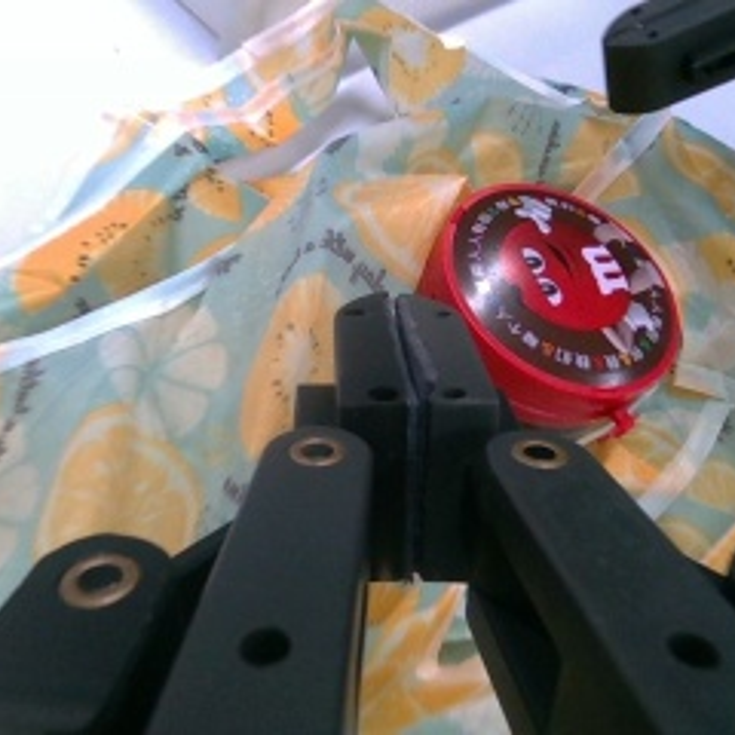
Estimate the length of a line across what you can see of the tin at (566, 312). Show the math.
Real size ≈ 6.4 cm
Edges: (474, 194), (634, 399)
Size in the image = √((634 − 474)² + (399 − 194)²) = 260 px
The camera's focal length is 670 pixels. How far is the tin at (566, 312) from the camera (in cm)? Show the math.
Depth = focal length × real size ÷ size in the image = 670 × 6.4 ÷ 260 = 16.5 cm
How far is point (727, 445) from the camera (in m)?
0.206
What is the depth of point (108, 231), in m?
0.175
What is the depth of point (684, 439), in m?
0.206
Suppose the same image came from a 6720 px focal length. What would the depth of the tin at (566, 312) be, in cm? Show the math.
Depth = focal length × real size ÷ size in the image = 6720 × 6.4 ÷ 260 = 165.4 cm
